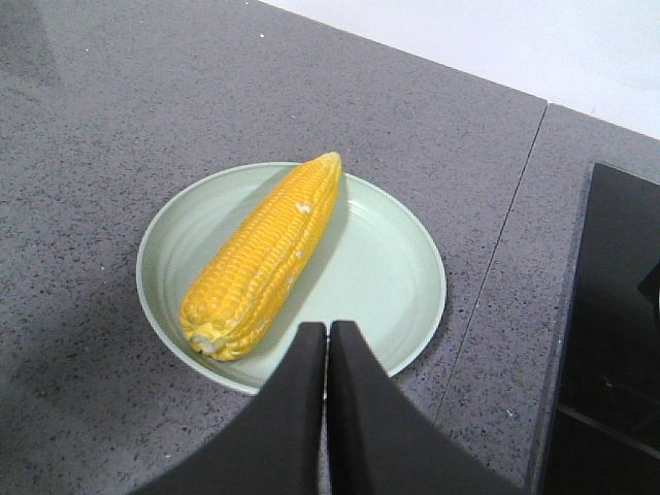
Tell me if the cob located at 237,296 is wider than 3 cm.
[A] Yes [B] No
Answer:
A
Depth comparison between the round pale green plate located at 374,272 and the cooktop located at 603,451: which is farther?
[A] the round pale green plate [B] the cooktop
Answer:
A
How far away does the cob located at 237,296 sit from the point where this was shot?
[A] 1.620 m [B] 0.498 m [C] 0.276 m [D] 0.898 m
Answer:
C
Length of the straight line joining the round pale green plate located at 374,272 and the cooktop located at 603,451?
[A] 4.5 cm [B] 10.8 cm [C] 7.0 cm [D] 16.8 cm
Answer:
D
